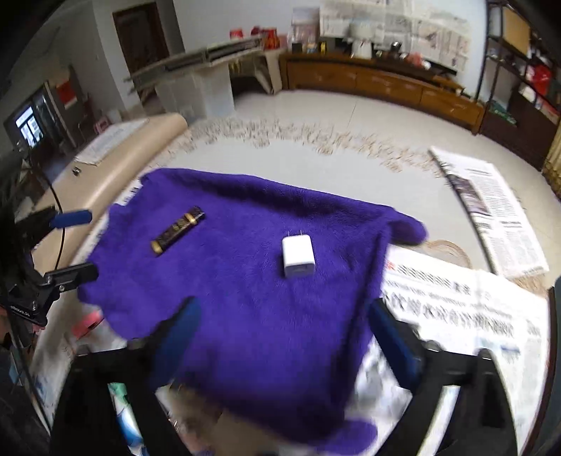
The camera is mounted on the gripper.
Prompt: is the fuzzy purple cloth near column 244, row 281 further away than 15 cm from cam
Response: yes

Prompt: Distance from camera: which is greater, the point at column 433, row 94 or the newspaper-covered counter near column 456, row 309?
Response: Comparing the newspaper-covered counter near column 456, row 309 and the point at column 433, row 94, the more distant object is the point at column 433, row 94.

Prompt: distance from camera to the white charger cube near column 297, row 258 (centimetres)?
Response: The camera sees the white charger cube near column 297, row 258 at a depth of 18.3 cm.

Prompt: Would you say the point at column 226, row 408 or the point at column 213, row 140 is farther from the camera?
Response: Of the point at column 226, row 408 and the point at column 213, row 140, the more remote from the camera is the point at column 213, row 140.

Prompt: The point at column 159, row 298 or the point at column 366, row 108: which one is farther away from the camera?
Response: Ranking the point at column 159, row 298 and the point at column 366, row 108 by depth, the farther comes out as the point at column 366, row 108.

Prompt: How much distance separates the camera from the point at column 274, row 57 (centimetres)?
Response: From where the picture was taken, the point at column 274, row 57 is about 147.5 cm away.

